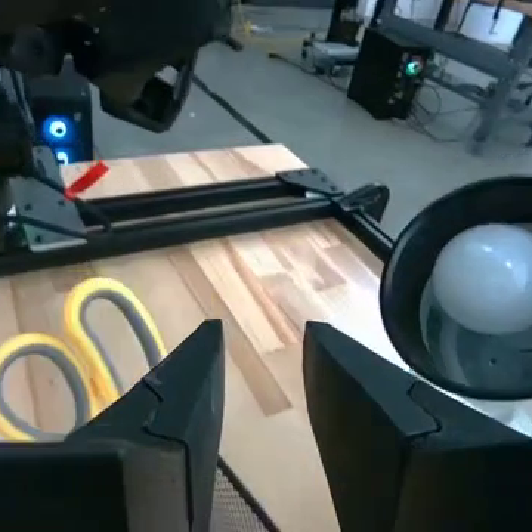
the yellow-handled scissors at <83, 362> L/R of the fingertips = left
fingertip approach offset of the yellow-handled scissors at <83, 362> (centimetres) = 7
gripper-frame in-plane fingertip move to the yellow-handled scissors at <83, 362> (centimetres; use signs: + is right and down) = [-7, 5]
